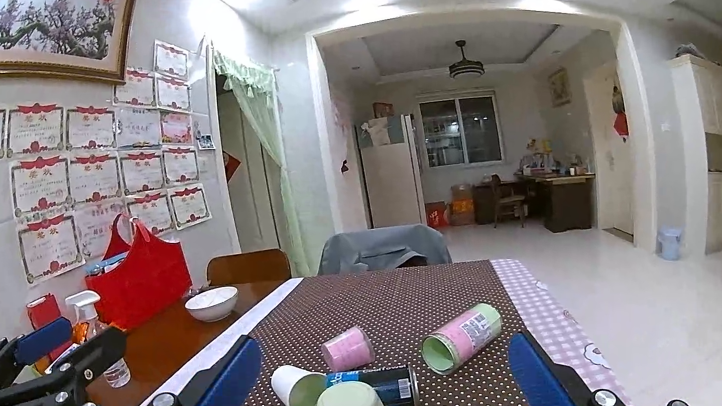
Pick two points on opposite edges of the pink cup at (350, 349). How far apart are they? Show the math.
Real span ≈ 7.8 cm
Edges: (325, 361), (370, 341)
Span in the image = √((370 - 325)² + (361 - 341)²) = 49 px
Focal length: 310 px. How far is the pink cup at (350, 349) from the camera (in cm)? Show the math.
Depth = focal length × real span / span in the image = 310 × 7.8 / 49 = 49.3 cm
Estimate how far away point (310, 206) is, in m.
2.603
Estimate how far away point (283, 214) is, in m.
2.576
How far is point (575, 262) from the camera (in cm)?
254.9
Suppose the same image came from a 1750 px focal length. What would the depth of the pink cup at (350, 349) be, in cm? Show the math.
Depth = focal length × real span / span in the image = 1750 × 7.8 / 49 = 278.6 cm
